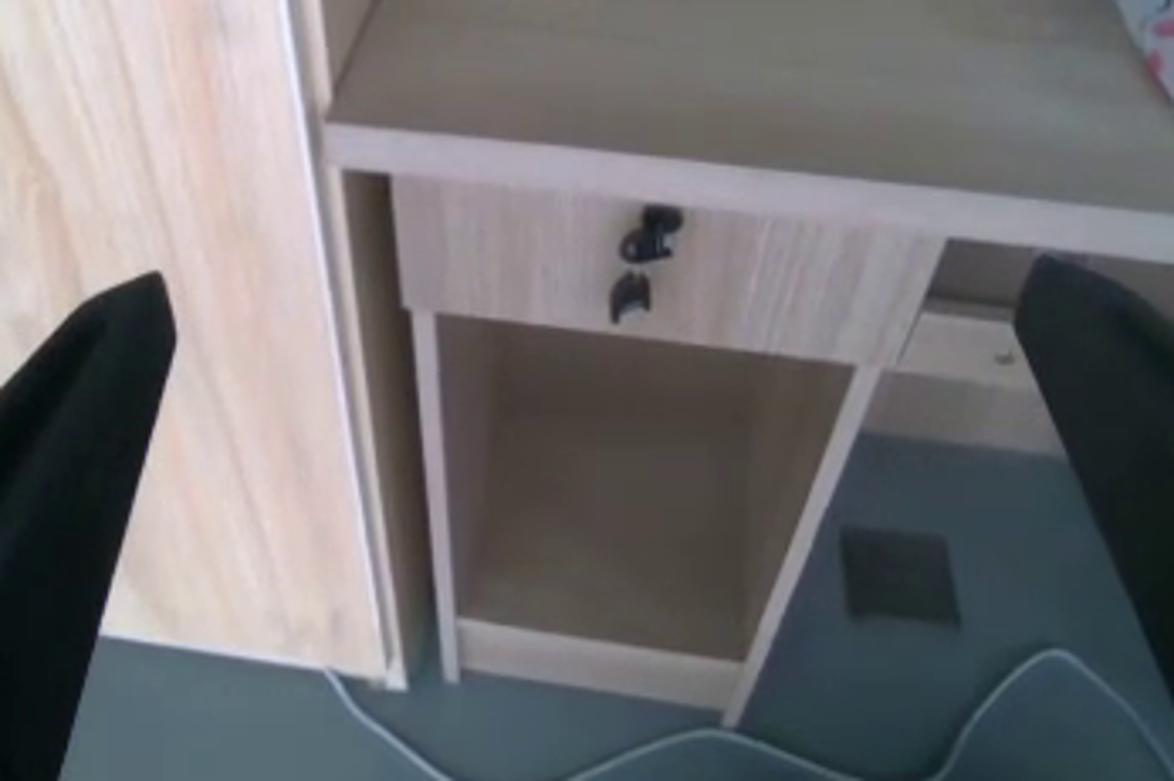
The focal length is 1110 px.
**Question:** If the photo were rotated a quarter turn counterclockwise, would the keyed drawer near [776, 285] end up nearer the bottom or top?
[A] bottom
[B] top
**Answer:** [B]

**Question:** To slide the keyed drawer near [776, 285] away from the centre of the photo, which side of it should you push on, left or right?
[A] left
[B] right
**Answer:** [A]

